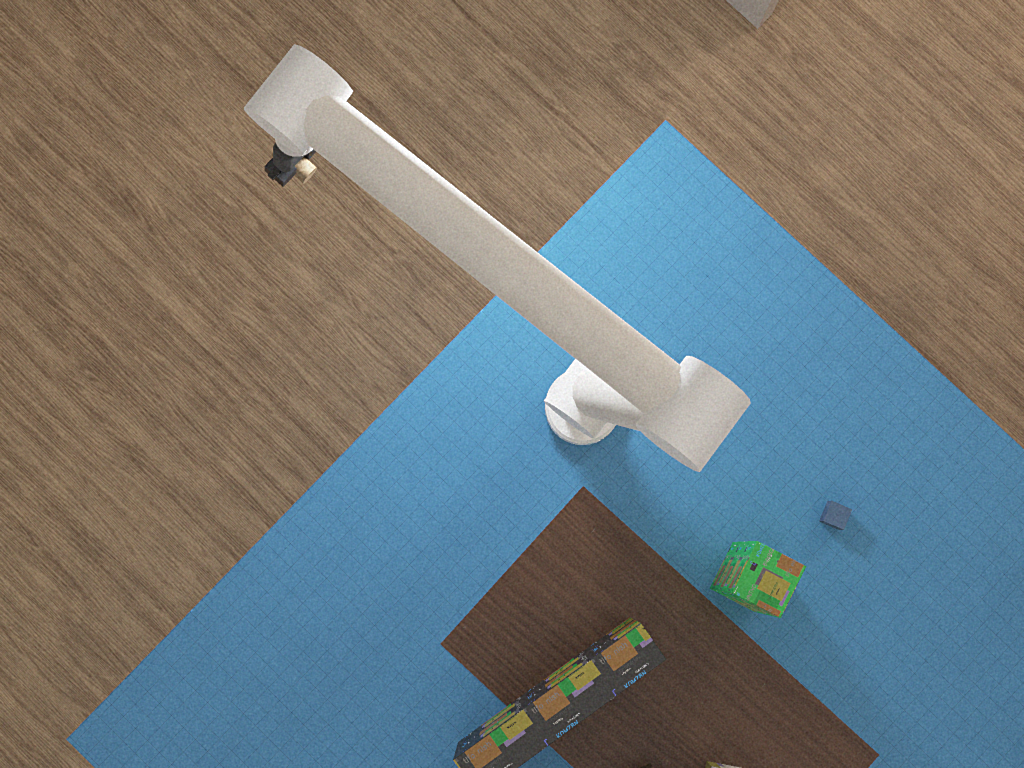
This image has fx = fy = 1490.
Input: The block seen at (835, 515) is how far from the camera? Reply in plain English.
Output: The block seen at (835, 515) sits about 2.0 m away.
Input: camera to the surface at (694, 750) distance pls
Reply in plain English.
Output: Roughly 2.0 m from the viewpoint.
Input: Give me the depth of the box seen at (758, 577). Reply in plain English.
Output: 1.8 m.
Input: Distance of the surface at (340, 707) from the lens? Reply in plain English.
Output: The camera is 2.0 m from the surface at (340, 707).
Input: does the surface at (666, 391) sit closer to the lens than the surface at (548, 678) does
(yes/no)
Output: yes
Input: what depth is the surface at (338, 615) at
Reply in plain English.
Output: 2.0 m.
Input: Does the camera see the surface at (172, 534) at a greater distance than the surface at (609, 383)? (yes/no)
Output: yes
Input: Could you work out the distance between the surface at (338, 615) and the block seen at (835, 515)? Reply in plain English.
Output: Roughly 0.7 m.
